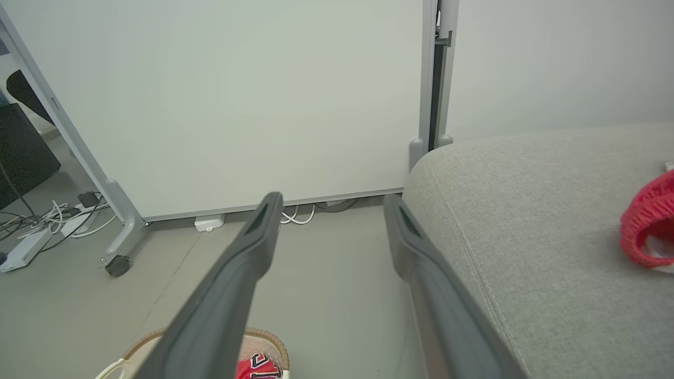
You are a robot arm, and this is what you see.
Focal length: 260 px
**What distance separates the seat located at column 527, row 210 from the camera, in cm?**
27.2 cm

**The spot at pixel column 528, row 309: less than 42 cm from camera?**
Yes

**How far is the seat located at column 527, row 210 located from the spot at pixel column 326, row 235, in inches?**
23.0 in

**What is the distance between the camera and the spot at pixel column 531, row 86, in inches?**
25.0 in

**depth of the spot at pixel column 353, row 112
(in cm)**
68.0 cm

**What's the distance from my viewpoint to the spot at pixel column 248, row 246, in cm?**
7.8 cm

